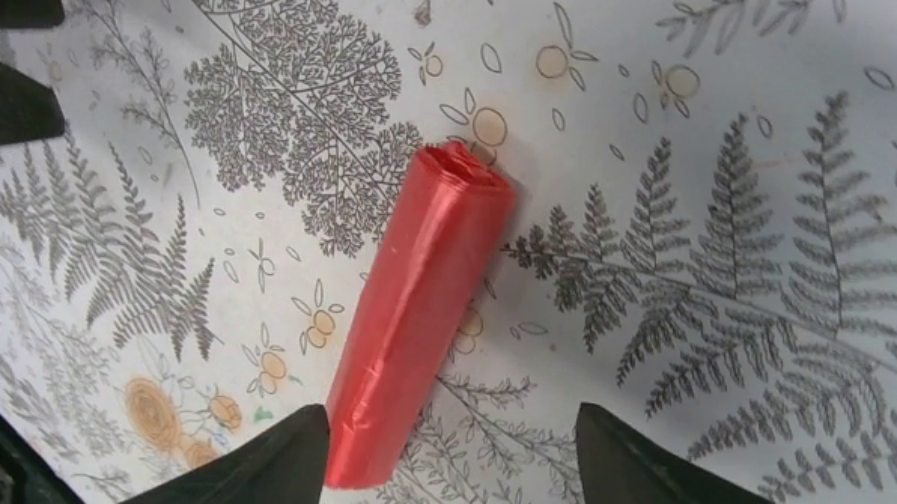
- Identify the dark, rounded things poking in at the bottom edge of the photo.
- The gripper's fingers
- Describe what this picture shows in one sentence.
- A shiny red, elongated object lies on a white surface printed with ferns, leafy sprigs and small round orange shapes, with dark gripper fingers at the edge of the view.
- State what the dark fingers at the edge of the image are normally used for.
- They are used for grasping and holding objects.
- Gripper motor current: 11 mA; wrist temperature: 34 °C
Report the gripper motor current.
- The gripper motor current is 11 mA.
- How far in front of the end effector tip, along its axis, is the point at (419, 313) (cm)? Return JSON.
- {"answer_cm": 3.2}
